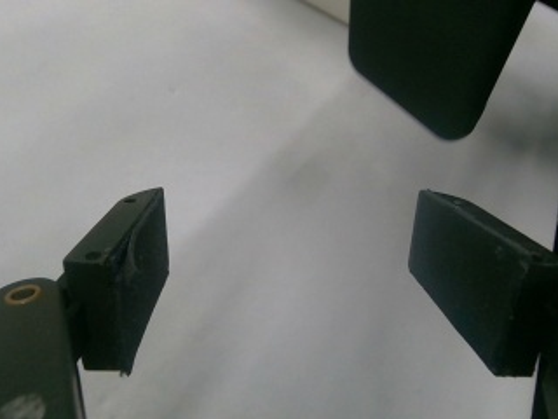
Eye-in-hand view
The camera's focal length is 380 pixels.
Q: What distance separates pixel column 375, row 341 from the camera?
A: Around 0.182 m
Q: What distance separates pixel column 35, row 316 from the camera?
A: Around 0.059 m
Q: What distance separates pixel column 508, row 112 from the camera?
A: Around 0.316 m
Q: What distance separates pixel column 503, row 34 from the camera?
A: Around 0.147 m
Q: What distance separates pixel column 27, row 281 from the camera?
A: Around 0.068 m
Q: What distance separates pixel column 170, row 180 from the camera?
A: Around 0.195 m
